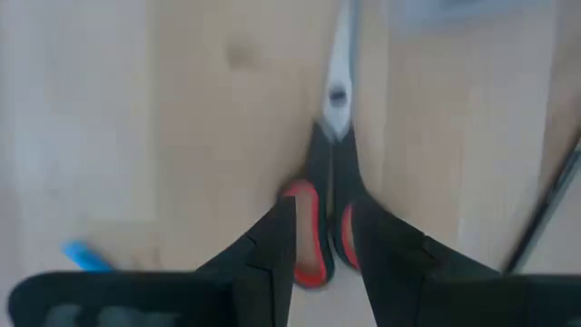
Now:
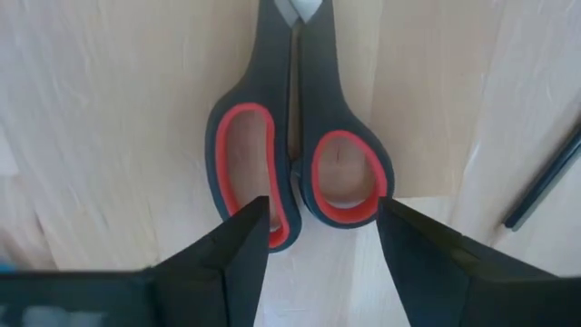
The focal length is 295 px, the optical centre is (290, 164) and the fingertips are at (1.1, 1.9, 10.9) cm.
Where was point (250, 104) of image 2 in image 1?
[302, 180]
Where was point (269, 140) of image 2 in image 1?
[314, 209]
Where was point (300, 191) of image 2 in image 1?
[335, 246]
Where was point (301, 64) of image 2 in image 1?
[335, 163]
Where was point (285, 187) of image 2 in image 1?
[324, 243]
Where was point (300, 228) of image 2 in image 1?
[335, 270]
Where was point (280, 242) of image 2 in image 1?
[320, 281]
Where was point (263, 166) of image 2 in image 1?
[310, 229]
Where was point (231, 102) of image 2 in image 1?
[290, 180]
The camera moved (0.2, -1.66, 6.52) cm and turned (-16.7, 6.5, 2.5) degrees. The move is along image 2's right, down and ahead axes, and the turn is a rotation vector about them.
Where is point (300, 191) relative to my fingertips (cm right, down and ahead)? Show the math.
In image 1: (335, 246)
Lens distortion: small
With the camera's turn undone = (335, 246) rotated by (16.7, -6.5, -2.5) degrees = (302, 156)
Disparity in y = 156 - 191 = -35 px
Pixels from centre = 156 - 164 = -8 px
Depth = (focal length * move down - pixels from centre * move ahead) / disparity = (295 * (-1.66) - (-8) * 6.52) / (-35) = (-489.7 - (-52.16)) / (-35) = -437.54 / (-35) = 12.5 cm
Right of the camera = (x - centre x) * depth / focal length = (300 - 290) * 12.5 / 295 = 0.4 cm
Down from the camera = (y - centre y) * depth / focal length = (191 - 164) * 12.5 / 295 = 1.1 cm
Offset = (right, down, depth) - fingertips = (0.4, 1.1, 12.5) - (1.1, 1.9, 10.9) = (-0.7, -0.8, 1.6) cm
If I closed now, would that point be between the fingertips? no
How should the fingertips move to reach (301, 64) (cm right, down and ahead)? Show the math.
In image 1: (335, 163)
Lens distortion: small
With the camera's turn undone = (335, 163) rotated by (16.7, -6.5, -2.5) degrees = (300, 74)
Disparity in y = 74 - 64 = 10 px
Pixels from centre = 74 - 164 = -90 px
Depth = (focal length * move down - pixels from centre * move ahead) / disparity = (295 * (-1.66) - (-90) * 6.52) / 10 = (-489.7 - (-586.8)) / 10 = 97.1 / 10 = 9.7 cm
Right of the camera = (x - centre x) * depth / focal length = (301 - 290) * 9.7 / 295 = 0.4 cm
Down from the camera = (y - centre y) * depth / focal length = (64 - 164) * 9.7 / 295 = -3.3 cm
Offset = (right, down, depth) - fingertips = (0.4, -3.3, 9.7) - (1.1, 1.9, 10.9) = (-0.7, -5.2, -1.2) cm
If I closed now, would that point be between the fingertips? no
